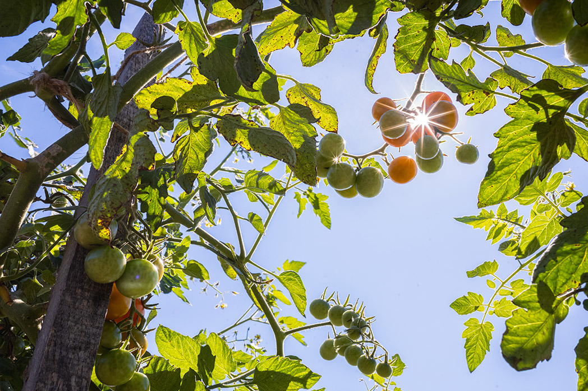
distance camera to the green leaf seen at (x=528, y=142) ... 338 mm
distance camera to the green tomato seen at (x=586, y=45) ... 338 mm
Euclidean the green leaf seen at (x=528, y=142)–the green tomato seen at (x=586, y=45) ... 75 mm
